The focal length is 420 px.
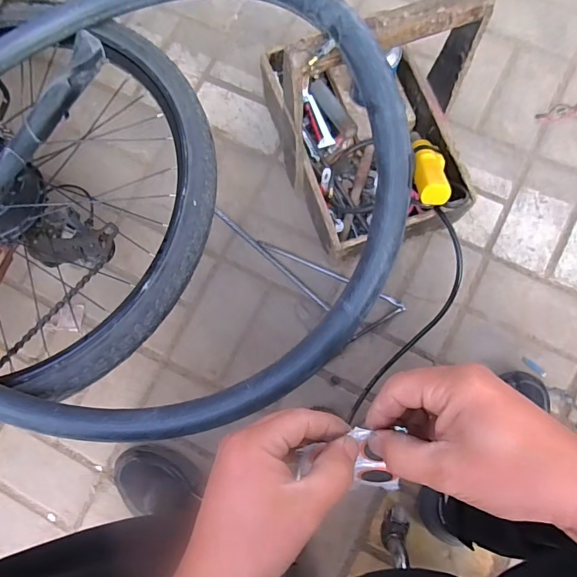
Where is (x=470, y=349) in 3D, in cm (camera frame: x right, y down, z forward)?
(28.5, 10.0, 67.4)

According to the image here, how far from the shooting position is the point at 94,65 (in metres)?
0.559

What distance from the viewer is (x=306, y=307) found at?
69.2 centimetres

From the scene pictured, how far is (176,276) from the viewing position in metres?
0.509

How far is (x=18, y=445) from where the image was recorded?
660 millimetres

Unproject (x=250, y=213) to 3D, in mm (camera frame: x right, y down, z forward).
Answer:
(-68, -125, 747)

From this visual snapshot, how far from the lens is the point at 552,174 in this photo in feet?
2.438

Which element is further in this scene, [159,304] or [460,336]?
[460,336]

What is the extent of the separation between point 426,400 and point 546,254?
58.9 cm

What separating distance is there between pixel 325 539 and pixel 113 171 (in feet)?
2.351

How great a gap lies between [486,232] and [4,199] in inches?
27.96

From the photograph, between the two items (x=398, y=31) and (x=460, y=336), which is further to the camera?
(x=460, y=336)

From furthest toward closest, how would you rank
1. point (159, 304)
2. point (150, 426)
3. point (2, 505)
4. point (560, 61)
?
point (560, 61)
point (2, 505)
point (159, 304)
point (150, 426)

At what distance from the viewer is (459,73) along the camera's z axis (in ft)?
1.969

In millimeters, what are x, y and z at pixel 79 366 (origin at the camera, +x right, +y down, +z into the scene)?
(-243, 92, 472)

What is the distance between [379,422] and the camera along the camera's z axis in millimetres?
262

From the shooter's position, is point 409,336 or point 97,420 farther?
point 409,336

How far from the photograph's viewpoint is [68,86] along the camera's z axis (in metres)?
0.538

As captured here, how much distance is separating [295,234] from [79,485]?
54.2 centimetres

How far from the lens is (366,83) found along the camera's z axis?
1.459 ft

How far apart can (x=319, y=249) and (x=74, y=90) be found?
40.6 centimetres

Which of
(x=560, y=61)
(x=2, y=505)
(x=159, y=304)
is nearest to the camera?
(x=159, y=304)

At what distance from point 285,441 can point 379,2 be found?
2.844ft
